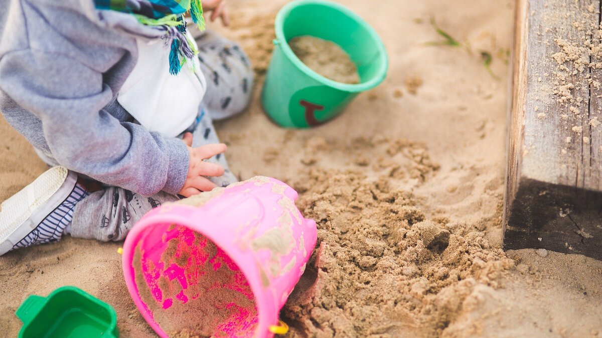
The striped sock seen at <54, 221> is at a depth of 58.2 centimeters.
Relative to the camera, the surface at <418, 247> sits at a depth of 55.8 centimeters.
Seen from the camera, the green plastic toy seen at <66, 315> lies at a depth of 54.4 centimeters.
